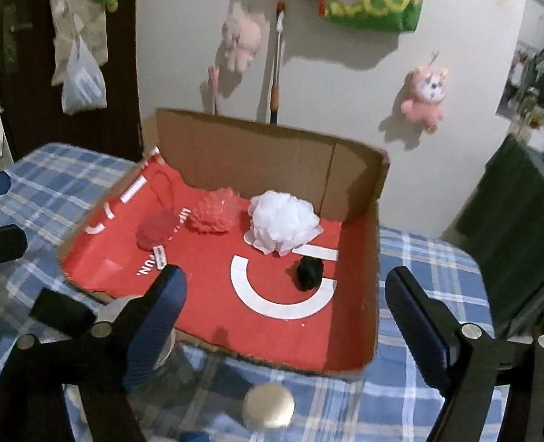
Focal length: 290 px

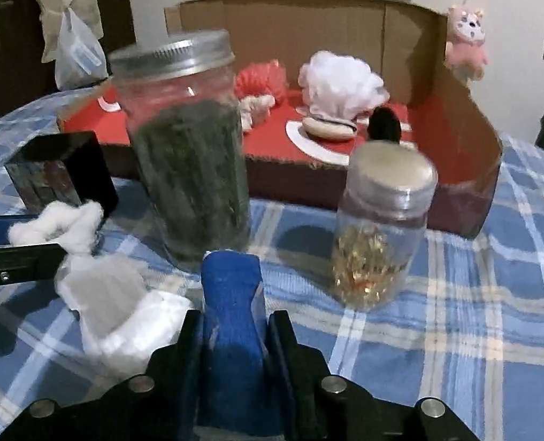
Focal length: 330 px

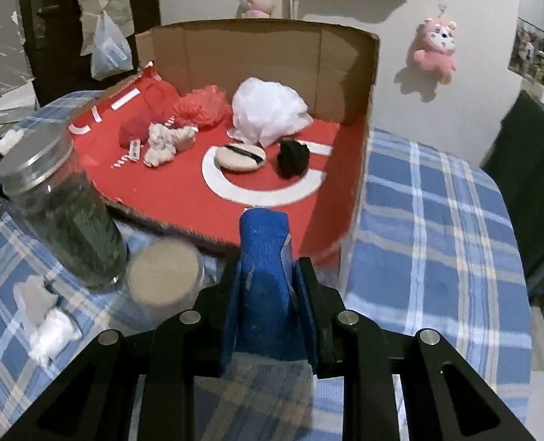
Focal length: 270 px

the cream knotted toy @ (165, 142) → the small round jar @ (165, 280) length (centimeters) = 21.1
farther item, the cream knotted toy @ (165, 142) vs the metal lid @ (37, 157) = cream knotted toy
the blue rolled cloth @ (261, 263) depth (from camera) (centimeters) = 11.4
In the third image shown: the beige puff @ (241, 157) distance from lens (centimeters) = 27.4
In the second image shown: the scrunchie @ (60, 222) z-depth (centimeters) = 16.3
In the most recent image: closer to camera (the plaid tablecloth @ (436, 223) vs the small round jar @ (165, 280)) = small round jar
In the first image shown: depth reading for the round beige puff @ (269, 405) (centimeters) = 18.7
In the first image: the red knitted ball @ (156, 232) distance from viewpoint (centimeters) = 36.9
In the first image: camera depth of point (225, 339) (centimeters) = 29.7
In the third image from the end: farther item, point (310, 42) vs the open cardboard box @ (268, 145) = point (310, 42)
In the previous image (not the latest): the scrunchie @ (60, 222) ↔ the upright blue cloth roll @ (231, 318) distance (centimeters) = 12.5
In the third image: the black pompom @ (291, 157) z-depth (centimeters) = 25.3
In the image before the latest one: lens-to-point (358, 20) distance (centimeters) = 34.8
